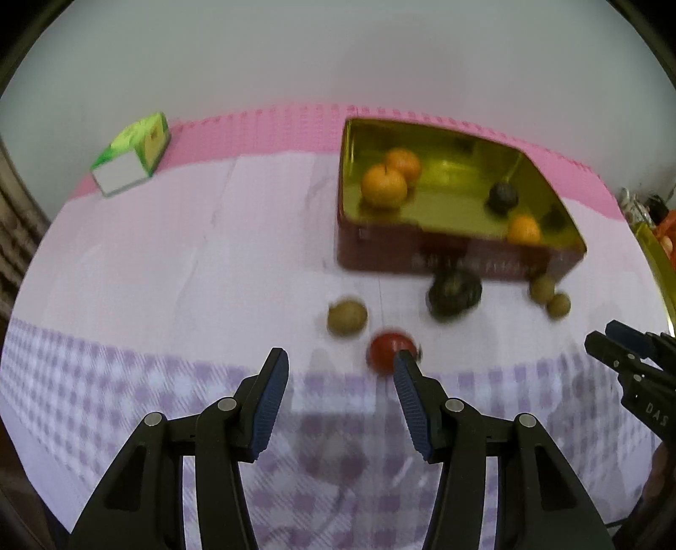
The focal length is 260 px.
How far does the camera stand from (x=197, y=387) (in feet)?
0.484

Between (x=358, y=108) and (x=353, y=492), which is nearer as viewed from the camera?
(x=353, y=492)

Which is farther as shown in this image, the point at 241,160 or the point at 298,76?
the point at 298,76

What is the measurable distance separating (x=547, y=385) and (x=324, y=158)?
32.2 cm

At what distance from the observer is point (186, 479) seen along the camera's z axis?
0.113 metres

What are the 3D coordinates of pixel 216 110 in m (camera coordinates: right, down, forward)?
(-0.216, -0.312, 0.347)

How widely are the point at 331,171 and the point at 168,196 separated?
0.196 m

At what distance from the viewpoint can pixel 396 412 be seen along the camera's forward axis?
14.6cm

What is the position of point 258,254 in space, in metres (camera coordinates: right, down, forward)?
(-0.065, -0.026, 0.204)

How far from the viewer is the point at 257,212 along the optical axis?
22.9cm

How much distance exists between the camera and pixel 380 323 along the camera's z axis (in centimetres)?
17.7

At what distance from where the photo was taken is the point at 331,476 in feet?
0.409

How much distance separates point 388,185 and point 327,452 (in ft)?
0.679

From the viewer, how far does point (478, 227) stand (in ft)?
0.752

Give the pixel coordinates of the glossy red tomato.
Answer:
(389, 353)

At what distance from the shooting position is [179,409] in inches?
5.44

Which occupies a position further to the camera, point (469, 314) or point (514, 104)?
point (514, 104)

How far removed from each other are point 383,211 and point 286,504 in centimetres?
24.4
